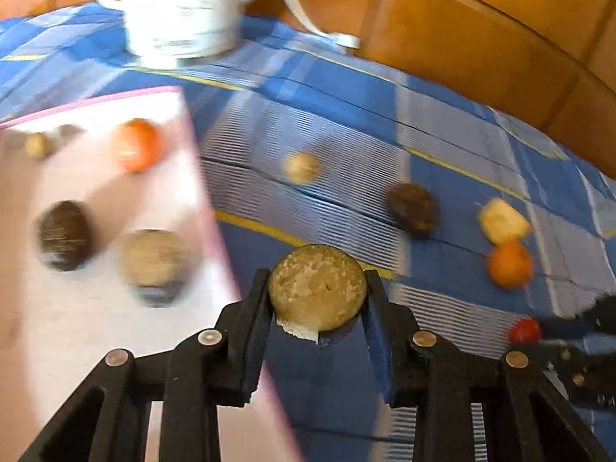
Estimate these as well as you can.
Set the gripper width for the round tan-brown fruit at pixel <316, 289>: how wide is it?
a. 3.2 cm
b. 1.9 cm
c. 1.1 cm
a
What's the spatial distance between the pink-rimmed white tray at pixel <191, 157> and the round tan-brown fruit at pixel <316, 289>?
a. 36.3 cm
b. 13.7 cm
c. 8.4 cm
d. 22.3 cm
b
